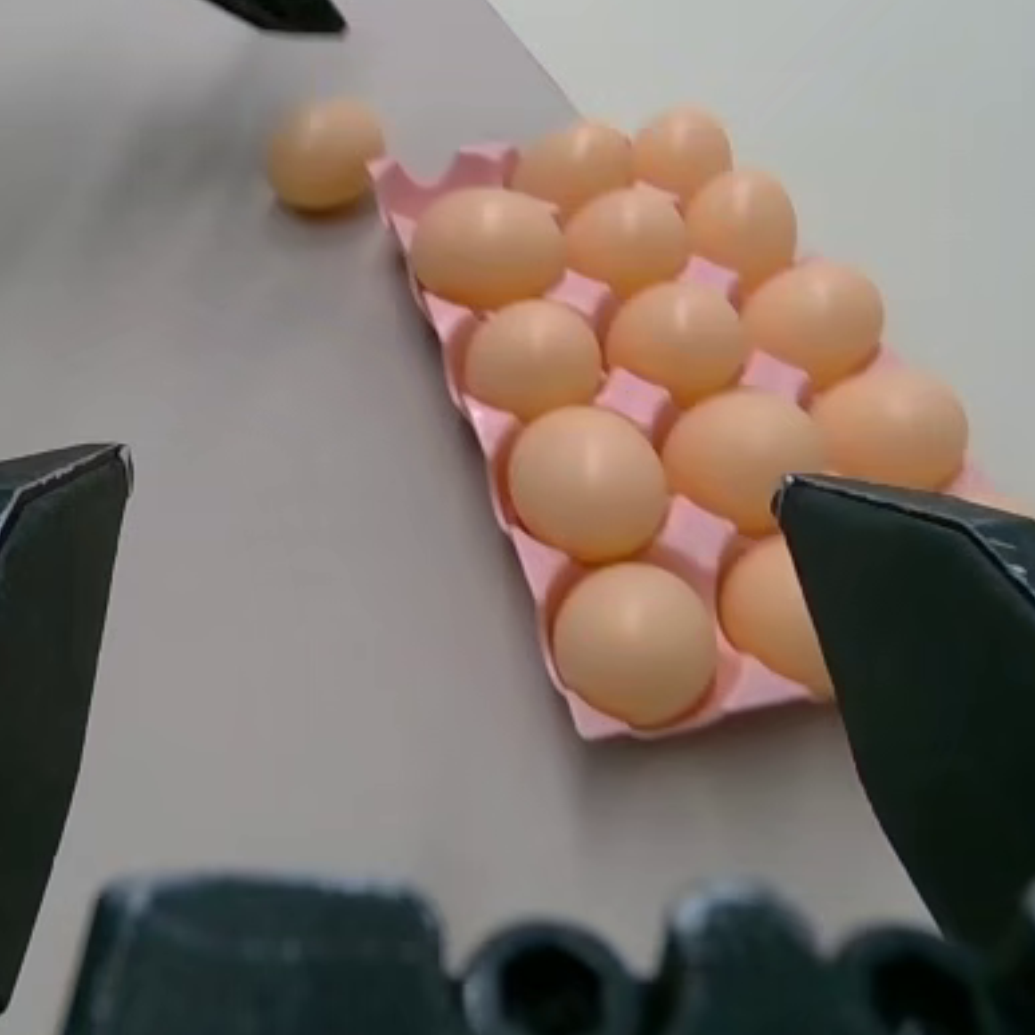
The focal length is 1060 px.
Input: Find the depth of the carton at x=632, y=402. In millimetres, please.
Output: 298 millimetres
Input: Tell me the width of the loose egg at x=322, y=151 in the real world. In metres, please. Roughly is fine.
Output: 0.04 metres
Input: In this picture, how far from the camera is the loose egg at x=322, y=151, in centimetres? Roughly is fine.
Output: 38 centimetres
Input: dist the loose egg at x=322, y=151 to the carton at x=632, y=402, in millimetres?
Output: 155 millimetres
